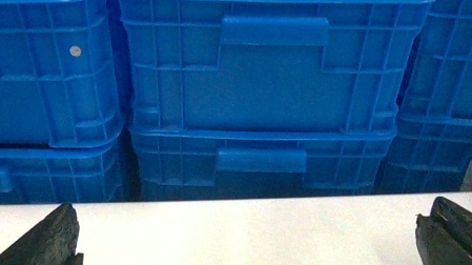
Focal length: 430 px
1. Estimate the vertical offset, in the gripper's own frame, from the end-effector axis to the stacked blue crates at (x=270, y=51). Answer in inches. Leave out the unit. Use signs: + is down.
3.7
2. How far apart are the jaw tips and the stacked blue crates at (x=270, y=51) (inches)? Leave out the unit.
13.5
